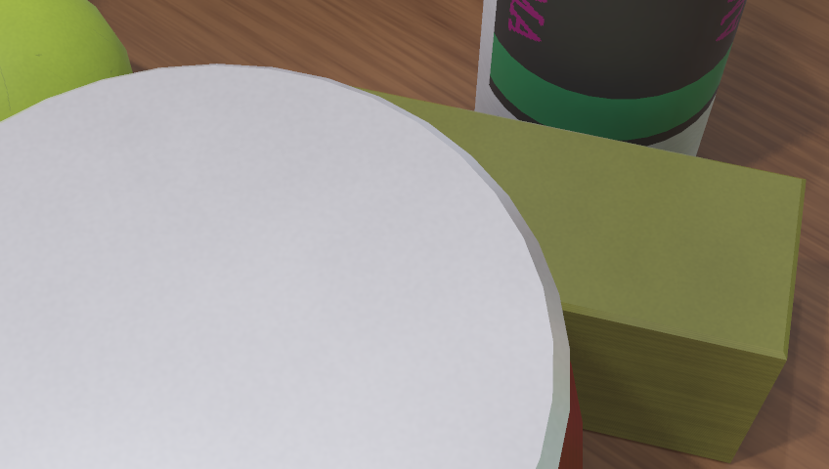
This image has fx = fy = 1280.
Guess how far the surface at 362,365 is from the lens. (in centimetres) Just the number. 13.4
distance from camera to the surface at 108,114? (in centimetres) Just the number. 15.1
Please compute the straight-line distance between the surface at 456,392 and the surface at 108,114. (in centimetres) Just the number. 5.4
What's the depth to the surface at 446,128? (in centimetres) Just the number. 24.9
